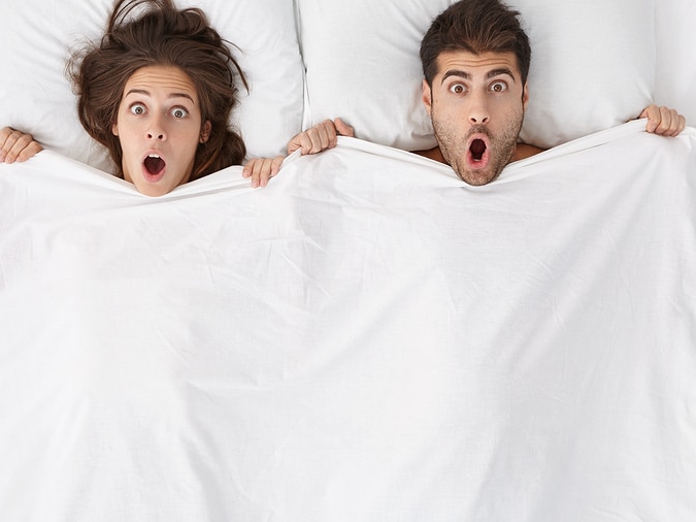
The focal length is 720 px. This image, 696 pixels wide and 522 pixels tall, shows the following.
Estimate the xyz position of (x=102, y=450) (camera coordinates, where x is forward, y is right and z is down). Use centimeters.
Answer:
(180, -62, 48)

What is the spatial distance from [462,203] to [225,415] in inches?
34.9

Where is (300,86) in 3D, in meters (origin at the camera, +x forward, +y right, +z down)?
(2.27, -0.15, -0.56)

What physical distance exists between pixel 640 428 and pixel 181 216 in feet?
4.67

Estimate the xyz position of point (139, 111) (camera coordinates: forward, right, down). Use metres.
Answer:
(2.09, -0.62, -0.44)

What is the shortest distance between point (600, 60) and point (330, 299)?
1150mm

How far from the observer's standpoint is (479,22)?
211 centimetres

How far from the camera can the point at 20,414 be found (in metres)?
1.87

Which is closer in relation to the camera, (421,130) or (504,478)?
(504,478)

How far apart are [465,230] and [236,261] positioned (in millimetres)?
652

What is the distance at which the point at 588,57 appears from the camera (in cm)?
228

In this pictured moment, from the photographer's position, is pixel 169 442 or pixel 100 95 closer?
pixel 169 442

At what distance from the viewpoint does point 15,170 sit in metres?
2.09

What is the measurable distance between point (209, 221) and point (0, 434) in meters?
0.80

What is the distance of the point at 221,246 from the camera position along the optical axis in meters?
2.04

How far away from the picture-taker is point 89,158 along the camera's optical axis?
86.9 inches

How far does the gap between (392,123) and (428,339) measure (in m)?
0.72

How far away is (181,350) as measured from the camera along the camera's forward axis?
1885mm

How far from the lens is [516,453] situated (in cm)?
189

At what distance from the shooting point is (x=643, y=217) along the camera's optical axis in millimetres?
2143

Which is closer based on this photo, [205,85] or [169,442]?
[169,442]
